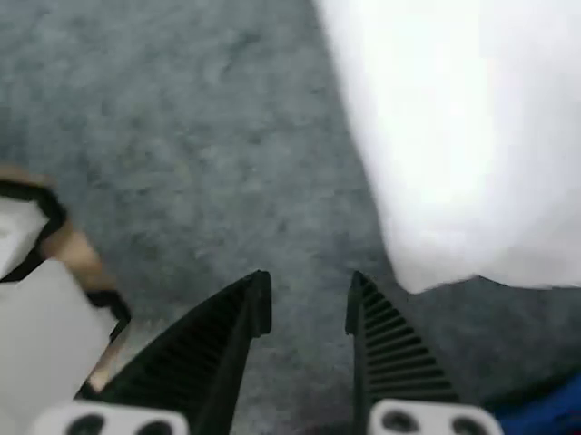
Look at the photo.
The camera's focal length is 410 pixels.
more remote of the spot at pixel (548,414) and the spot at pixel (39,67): The spot at pixel (548,414)
